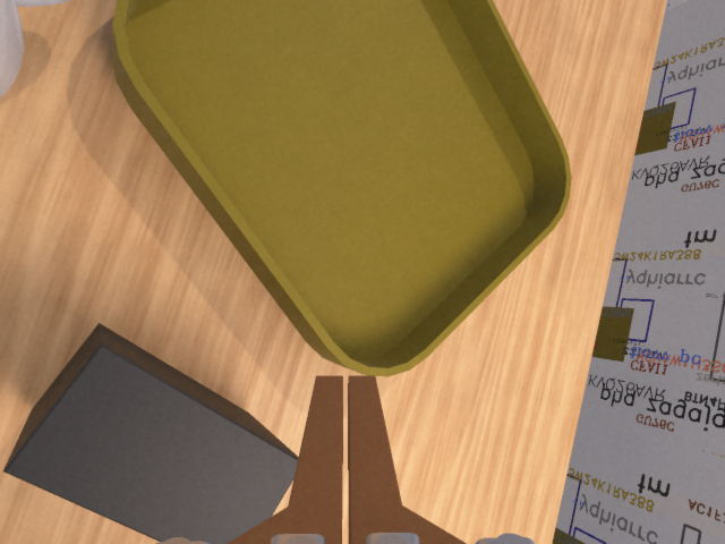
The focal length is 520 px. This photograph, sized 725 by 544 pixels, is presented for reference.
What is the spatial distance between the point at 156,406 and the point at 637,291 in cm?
59.3

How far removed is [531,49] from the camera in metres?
0.38

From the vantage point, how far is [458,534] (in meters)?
0.35

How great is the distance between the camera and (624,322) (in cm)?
62.0

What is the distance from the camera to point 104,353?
0.572ft

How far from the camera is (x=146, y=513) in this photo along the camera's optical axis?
0.18 m

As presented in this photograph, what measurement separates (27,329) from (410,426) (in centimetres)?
22.0

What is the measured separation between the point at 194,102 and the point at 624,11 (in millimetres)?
370

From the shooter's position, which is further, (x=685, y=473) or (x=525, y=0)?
(x=685, y=473)

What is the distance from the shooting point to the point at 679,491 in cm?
51.1

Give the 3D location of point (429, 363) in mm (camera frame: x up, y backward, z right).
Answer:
(-60, -339, 44)

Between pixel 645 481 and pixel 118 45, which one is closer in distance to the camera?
pixel 118 45

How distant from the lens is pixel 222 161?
0.902 feet

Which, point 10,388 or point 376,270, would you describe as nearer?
point 10,388

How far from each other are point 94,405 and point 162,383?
22 mm

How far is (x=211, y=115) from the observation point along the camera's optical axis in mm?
272

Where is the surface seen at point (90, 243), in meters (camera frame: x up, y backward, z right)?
(0.014, -0.249, -0.131)
